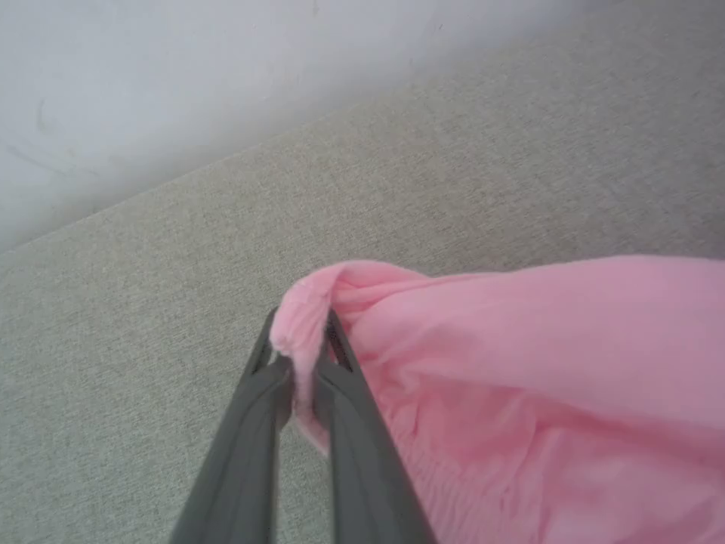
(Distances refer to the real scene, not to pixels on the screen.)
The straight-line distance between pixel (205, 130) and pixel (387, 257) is 26.5 cm.
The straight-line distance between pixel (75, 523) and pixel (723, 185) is 33.6 cm.
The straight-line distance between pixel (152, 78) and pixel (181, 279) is 20.3 cm.
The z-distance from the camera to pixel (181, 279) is 18.1 cm.
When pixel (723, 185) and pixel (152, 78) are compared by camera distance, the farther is pixel (152, 78).
